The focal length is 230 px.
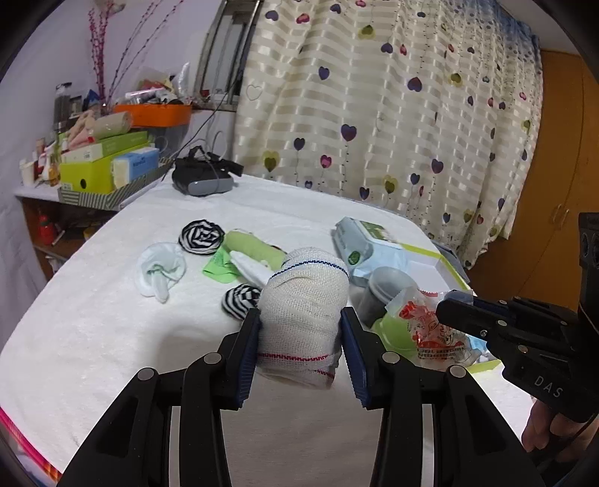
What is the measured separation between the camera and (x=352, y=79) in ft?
2.07

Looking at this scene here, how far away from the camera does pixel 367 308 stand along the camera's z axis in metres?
0.27

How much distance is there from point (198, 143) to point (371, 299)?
0.84 meters

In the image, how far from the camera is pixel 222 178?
1.615ft

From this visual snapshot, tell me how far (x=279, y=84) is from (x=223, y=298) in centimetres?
67.2

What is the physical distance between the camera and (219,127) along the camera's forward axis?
747mm

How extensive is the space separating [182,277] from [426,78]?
3.134 feet

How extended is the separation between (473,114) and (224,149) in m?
1.05

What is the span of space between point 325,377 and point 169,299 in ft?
0.70

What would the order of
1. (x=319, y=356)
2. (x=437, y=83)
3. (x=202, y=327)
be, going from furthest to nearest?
(x=437, y=83)
(x=202, y=327)
(x=319, y=356)

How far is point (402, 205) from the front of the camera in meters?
0.88

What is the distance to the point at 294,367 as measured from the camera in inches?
3.69

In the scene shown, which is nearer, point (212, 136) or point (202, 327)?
point (202, 327)

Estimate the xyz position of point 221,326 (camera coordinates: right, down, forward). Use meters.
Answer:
(-0.083, 0.077, 0.229)

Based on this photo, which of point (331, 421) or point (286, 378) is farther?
point (331, 421)

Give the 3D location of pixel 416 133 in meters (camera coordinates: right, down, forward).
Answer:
(0.441, -0.454, 0.704)

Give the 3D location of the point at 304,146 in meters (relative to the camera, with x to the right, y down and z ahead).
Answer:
(0.018, -0.368, 0.730)

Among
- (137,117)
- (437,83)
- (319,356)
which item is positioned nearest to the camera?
(319,356)

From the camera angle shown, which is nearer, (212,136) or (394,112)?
(394,112)

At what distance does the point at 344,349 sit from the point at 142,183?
0.60m

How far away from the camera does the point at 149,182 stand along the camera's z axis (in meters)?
0.49

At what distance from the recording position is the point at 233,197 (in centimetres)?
50.3

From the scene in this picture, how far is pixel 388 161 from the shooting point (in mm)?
797
